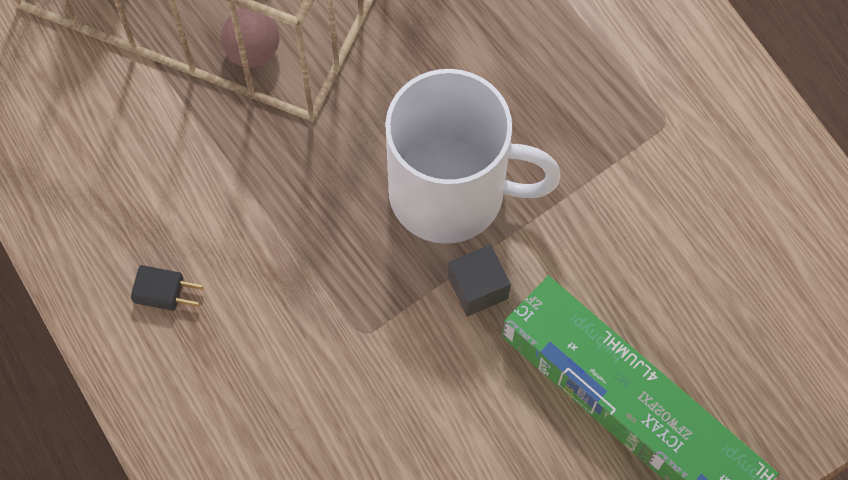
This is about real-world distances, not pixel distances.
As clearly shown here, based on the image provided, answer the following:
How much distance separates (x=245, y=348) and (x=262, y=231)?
0.087 metres

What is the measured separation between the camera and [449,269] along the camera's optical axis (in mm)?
1064

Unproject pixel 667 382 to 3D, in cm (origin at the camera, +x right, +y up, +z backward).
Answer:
(16.1, -9.4, -102.0)

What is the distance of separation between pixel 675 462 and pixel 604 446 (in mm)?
59

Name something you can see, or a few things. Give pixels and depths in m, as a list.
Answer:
- mug (450, 145): 1.116 m
- plug (160, 288): 1.066 m

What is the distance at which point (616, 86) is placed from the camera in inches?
44.81

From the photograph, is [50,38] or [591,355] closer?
[591,355]

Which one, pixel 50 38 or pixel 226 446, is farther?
pixel 50 38

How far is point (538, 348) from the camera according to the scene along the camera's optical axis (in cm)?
102.8

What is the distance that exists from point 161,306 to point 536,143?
292 millimetres

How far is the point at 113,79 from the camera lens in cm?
113.9

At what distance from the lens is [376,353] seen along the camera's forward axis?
106.6 cm

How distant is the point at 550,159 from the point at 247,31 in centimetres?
24.5

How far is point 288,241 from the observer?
3.591ft

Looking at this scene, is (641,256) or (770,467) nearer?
(770,467)

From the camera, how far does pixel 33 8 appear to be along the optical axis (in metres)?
1.151

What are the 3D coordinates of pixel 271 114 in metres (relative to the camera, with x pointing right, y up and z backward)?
(-0.111, 0.092, -1.129)

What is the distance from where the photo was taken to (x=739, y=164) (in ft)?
3.665
